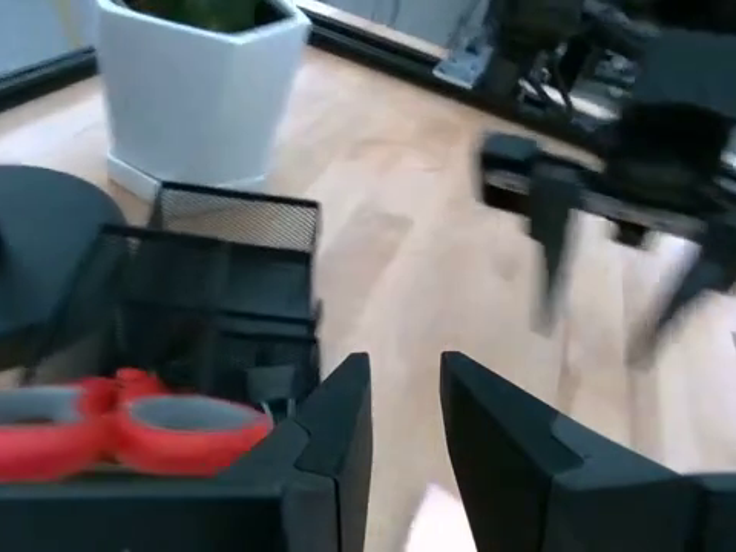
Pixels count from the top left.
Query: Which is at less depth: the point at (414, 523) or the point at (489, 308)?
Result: point at (414, 523)
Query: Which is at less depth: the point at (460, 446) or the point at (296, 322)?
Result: point at (460, 446)
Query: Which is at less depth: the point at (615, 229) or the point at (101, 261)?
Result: point at (101, 261)
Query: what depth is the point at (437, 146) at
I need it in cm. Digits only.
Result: 54
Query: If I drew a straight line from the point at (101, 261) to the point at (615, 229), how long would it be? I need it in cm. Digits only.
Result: 26
